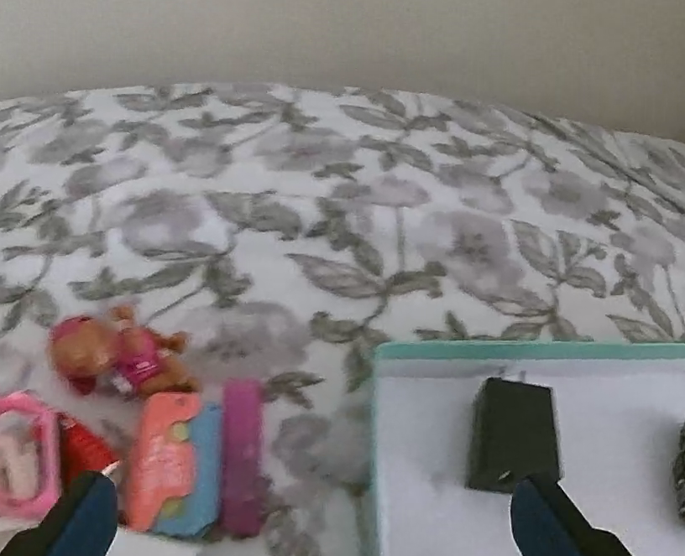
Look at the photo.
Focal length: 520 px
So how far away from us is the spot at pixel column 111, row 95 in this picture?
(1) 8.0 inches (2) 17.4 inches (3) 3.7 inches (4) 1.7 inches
(2) 17.4 inches
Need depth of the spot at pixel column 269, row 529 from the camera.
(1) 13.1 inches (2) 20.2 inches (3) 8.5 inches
(3) 8.5 inches
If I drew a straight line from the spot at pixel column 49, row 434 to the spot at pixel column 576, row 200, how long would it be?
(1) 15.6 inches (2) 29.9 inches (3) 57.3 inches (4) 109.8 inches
(1) 15.6 inches
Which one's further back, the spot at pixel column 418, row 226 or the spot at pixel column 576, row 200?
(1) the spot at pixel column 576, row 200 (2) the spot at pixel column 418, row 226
(1) the spot at pixel column 576, row 200
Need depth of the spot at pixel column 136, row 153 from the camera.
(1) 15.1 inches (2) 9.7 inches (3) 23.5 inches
(1) 15.1 inches
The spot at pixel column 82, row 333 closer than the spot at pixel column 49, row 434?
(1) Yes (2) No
(2) No
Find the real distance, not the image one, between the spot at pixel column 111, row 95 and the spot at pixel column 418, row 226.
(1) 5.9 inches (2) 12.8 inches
(2) 12.8 inches
